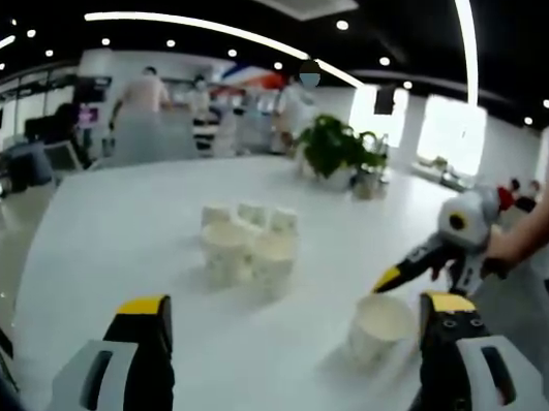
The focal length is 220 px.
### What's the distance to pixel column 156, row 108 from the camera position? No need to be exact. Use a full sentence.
Pixel column 156, row 108 has a depth from the camera of 1.98 meters.

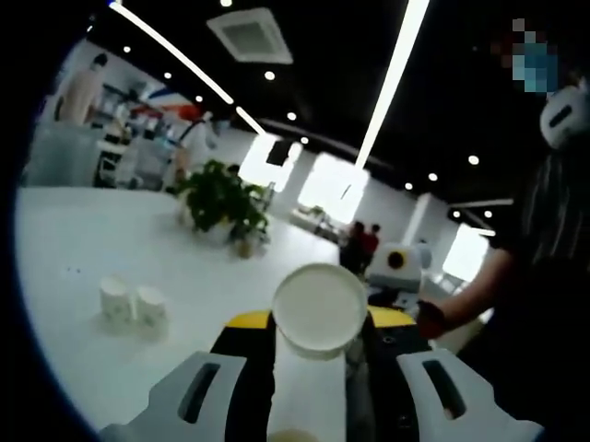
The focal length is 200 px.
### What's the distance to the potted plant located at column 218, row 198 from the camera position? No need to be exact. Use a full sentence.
The potted plant located at column 218, row 198 has a depth from the camera of 0.59 meters.

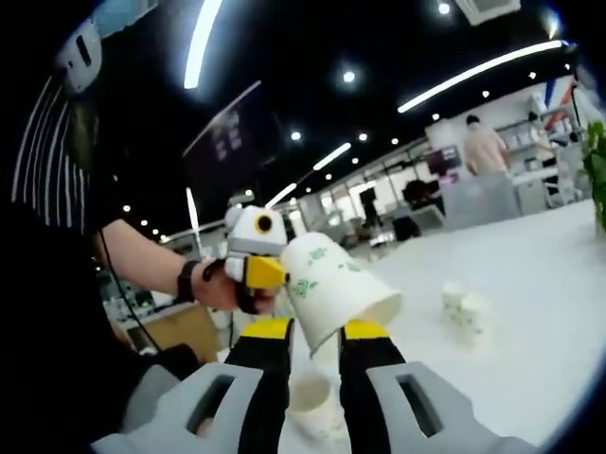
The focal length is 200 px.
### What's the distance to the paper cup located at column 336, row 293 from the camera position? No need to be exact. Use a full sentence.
The paper cup located at column 336, row 293 has a depth from the camera of 0.11 meters.

